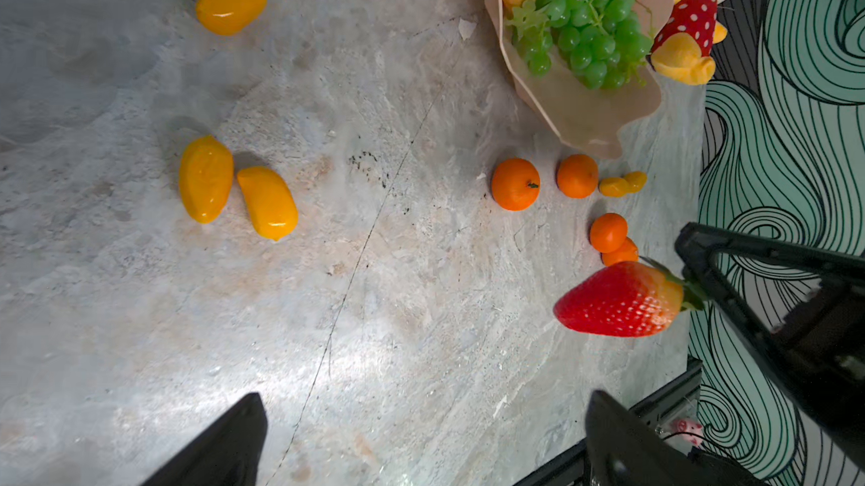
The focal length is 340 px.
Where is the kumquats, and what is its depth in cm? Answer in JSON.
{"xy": [609, 232], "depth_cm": 37.3}
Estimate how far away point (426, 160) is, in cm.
25.7
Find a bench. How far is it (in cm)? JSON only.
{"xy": [370, 324], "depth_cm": 23.7}
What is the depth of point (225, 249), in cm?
18.3
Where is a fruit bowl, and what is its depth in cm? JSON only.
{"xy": [588, 119], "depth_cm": 31.9}
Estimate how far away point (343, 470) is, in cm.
23.1
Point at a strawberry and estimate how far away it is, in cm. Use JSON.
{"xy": [620, 300], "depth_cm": 17.1}
